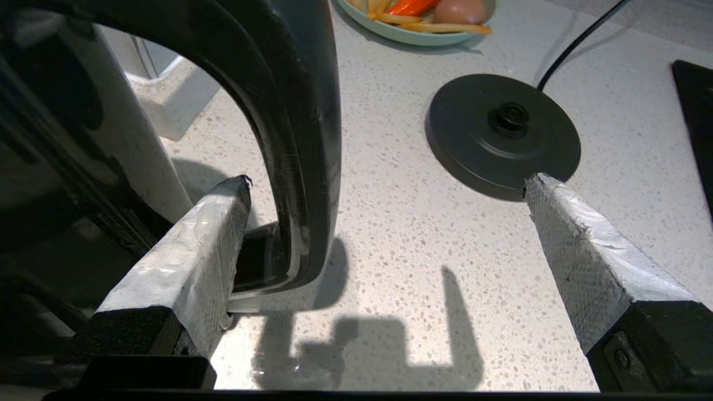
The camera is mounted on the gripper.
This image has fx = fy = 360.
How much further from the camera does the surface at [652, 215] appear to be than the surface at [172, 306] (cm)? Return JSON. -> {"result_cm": 24.2}
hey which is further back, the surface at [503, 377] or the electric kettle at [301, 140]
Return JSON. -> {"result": "surface at [503, 377]"}
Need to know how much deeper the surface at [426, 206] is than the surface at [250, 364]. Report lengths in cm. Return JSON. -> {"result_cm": 7.7}
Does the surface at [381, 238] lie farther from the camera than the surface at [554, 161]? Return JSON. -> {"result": false}
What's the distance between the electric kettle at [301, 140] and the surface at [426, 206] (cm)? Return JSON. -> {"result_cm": 22.6}
